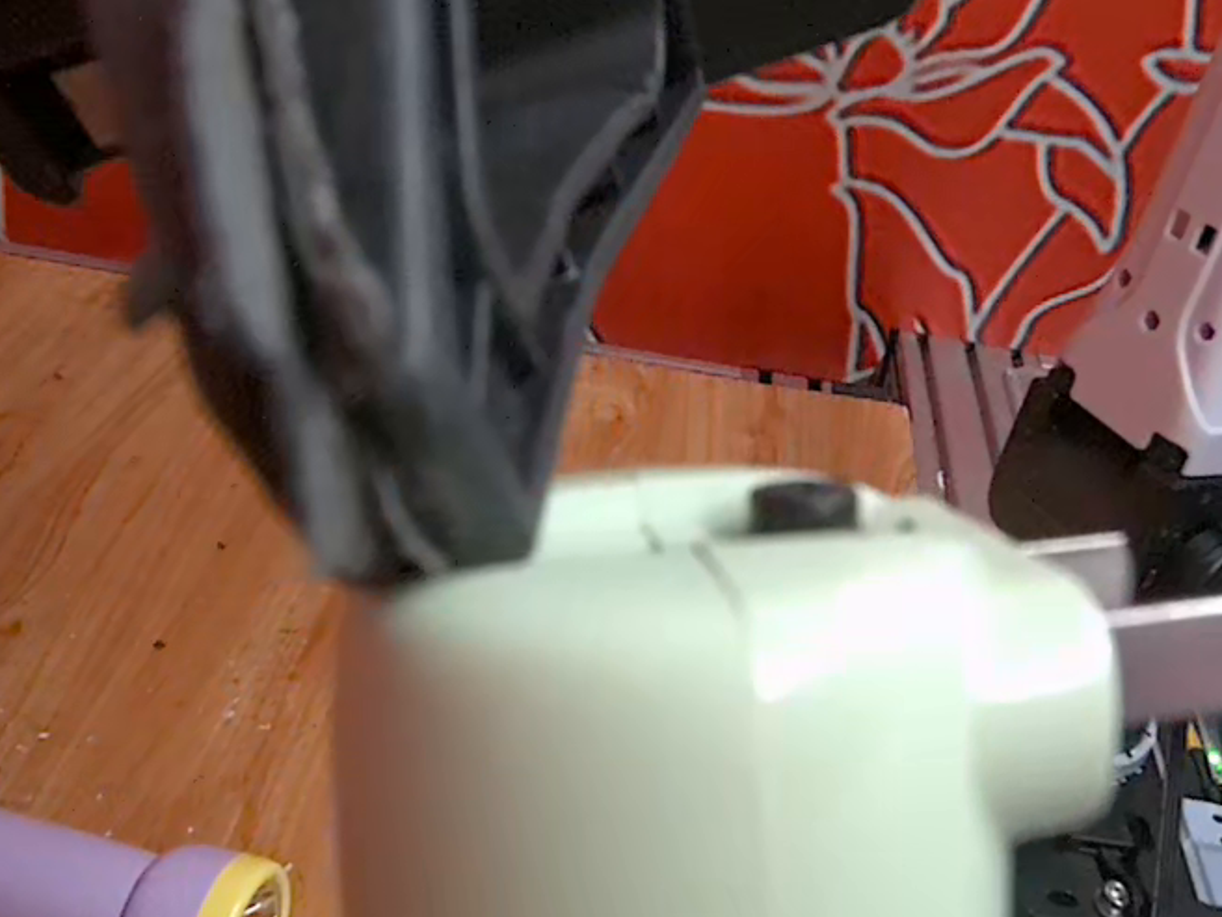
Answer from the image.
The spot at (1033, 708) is 12 inches above the tabletop.
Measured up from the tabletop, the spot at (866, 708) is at 12 inches.
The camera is 14 inches above the tabletop.
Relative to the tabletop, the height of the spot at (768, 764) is 12 inches.
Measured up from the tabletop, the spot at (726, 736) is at 12 inches.
